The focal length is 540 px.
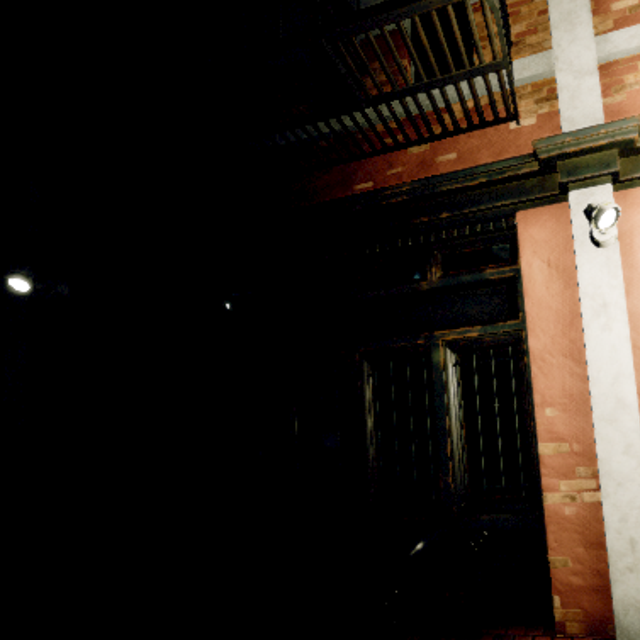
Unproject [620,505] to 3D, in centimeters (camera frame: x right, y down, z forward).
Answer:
(197, 120, 320)

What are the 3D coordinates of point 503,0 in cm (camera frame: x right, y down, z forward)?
(133, -223, 403)

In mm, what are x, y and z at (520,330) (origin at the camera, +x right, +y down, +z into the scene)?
(1564, 82, 4053)

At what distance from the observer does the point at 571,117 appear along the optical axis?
3940mm

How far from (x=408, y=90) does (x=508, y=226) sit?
122 centimetres

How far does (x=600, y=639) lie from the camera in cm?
316

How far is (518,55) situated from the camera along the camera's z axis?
4.40 meters

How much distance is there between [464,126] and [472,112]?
0.12 metres

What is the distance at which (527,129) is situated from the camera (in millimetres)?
4235

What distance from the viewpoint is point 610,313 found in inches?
138

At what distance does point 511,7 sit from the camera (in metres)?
4.52

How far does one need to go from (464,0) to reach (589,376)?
7.85ft

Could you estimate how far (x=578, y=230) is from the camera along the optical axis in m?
3.73

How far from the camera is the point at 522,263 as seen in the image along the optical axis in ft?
13.2

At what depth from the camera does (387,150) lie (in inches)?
185
